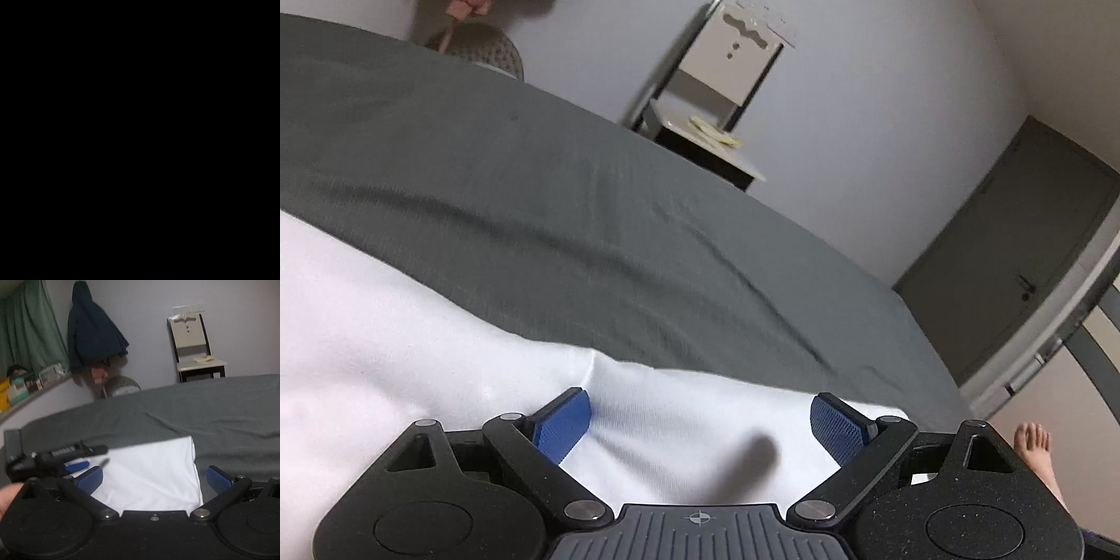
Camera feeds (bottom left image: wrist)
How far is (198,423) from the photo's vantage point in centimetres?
35.6

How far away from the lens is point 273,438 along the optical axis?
0.232m

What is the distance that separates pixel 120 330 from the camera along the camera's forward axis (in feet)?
4.925

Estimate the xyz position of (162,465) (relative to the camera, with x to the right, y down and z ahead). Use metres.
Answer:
(0.035, 0.071, 0.242)

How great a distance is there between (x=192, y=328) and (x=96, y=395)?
4.191 ft

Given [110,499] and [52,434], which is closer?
[110,499]

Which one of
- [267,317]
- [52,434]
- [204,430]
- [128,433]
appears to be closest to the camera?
[204,430]

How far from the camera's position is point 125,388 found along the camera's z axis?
1.592 m

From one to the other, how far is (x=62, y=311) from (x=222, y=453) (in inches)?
66.55

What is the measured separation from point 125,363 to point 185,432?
151.0 cm

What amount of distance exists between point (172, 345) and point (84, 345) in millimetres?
854

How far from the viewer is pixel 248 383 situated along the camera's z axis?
0.488 m

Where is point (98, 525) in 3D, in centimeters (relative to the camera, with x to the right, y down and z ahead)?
(-1.6, 3.8, 4.8)

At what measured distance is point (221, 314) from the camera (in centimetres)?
122.8

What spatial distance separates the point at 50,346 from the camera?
1189 millimetres

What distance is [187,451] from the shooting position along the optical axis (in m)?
0.250

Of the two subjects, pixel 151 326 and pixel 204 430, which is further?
pixel 151 326

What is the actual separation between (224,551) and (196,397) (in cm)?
48.5

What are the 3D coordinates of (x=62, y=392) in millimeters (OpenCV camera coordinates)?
(-680, -249, 1283)

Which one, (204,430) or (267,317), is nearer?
(204,430)

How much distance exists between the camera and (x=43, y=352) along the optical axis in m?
1.229

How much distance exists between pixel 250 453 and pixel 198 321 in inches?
60.37

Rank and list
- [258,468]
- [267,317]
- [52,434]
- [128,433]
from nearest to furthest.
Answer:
[258,468]
[128,433]
[52,434]
[267,317]
